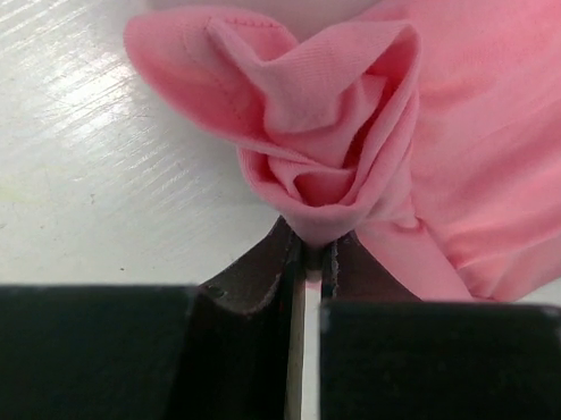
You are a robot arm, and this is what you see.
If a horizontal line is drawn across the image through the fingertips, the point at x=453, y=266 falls below it.
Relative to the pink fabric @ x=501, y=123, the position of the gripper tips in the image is lower.
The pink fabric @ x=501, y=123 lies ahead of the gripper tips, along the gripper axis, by 2.6 centimetres.
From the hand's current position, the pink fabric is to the right.
